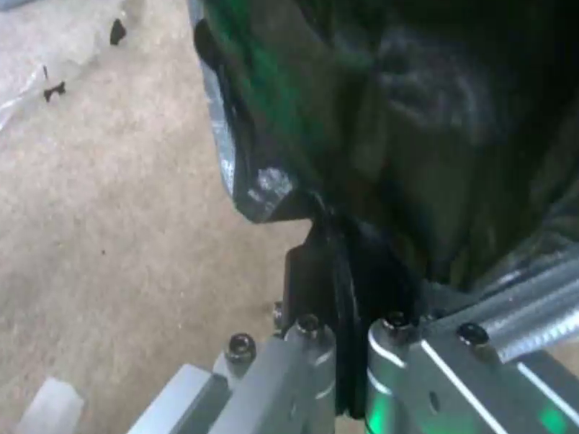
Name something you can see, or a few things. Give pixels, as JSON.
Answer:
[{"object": "trash bag", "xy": [423, 117]}]

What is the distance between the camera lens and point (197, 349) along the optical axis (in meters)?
0.393

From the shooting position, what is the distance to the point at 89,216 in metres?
0.505

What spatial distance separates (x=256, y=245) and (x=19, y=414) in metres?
0.295

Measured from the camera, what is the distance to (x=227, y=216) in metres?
0.482

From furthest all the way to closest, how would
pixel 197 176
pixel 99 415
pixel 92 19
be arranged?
pixel 92 19 > pixel 197 176 > pixel 99 415

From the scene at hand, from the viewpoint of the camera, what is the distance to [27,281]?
18.25 inches

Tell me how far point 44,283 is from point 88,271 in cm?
5.8

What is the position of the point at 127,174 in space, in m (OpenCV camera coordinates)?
(-0.244, -0.048, 0.536)

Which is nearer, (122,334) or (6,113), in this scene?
(122,334)

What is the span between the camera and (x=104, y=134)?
1.913 feet

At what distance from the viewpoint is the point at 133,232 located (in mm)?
483

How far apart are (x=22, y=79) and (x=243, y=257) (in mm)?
554

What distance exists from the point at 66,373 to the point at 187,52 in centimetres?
46.0

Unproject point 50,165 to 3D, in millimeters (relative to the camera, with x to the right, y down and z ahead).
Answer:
(-374, -60, 561)

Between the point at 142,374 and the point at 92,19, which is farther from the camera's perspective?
the point at 92,19

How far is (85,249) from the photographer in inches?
18.83

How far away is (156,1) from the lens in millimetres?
768
